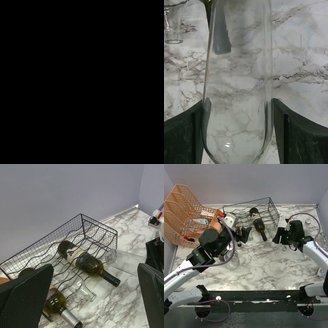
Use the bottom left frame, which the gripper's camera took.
Input: How far off is the surface at <104, 261> from whoever took this picture?
A. 91.1 centimeters
B. 45.3 centimeters
C. 64.2 centimeters
D. 31.9 centimeters
Output: C
Input: Going by depth from the camera, is the silver-capped green bottle near <55, 302> the nearer one relative to the surface at <0, 235>?
A. No
B. Yes
Output: B
Input: How big is the depth gap between the dark green labelled bottle near <83, 262> and the surface at <1, 294>?
A. 47.4 centimeters
B. 456.9 centimeters
C. 214.7 centimeters
D. 100.9 centimeters
Output: A
Input: What's the range from the camera to the surface at <152, 220>?
A. 56.2 centimeters
B. 36.7 centimeters
C. 24.0 centimeters
Output: B
Input: Looking at this photo, what's the depth of the surface at <0, 192>?
A. 29.3 centimeters
B. 15.9 centimeters
C. 53.9 centimeters
Output: C
Input: What's the z-distance of the surface at <21, 269> from the camera?
A. 67.1 centimeters
B. 45.8 centimeters
Output: A
Input: How far is the surface at <31, 317> from me, looking through this camera?
A. 10.8 centimeters
B. 6.4 centimeters
Output: A
